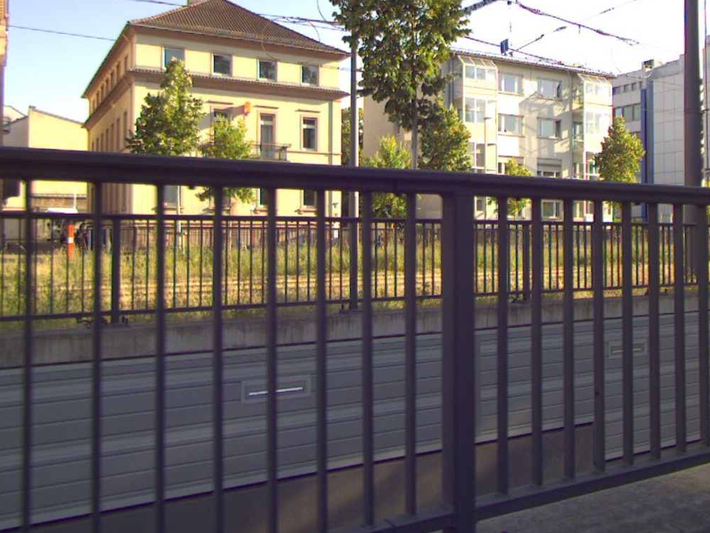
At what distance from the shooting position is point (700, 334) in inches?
402

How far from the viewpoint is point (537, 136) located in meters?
52.9

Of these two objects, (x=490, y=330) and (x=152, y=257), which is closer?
(x=490, y=330)

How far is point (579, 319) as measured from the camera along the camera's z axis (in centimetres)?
910

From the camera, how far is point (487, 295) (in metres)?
9.92

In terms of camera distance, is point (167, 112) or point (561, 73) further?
point (561, 73)

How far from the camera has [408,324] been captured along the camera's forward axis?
26.2 ft

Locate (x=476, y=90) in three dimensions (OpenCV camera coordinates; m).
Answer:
(8.61, -11.98, 48.57)

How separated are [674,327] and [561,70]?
4793 centimetres

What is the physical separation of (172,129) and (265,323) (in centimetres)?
1564

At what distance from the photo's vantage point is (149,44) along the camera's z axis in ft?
130

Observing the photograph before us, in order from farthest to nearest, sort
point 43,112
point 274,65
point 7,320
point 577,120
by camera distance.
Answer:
point 43,112 → point 577,120 → point 274,65 → point 7,320

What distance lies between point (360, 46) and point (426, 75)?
1.04 m

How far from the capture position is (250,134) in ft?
140

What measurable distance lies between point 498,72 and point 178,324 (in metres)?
48.3

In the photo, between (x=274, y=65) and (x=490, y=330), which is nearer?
(x=490, y=330)

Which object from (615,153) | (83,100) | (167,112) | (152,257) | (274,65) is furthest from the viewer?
(83,100)

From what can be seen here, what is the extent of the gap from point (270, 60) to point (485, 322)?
37.7 m

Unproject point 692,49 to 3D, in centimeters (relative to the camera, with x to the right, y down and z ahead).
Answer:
(618, -380, 1228)

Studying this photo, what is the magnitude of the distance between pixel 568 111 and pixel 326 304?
5082 centimetres

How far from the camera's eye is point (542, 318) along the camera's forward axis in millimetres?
8730

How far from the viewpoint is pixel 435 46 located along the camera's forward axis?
943 cm

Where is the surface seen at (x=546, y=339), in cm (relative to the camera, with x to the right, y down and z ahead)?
(243, 89, 886)
